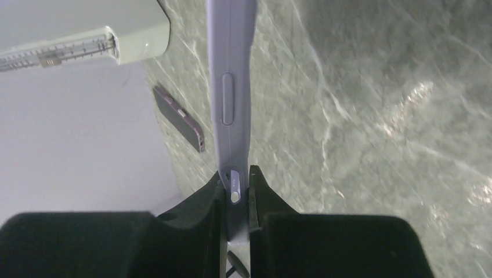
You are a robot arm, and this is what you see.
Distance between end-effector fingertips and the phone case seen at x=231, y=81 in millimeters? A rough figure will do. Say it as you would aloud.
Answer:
Seventy-nine millimetres
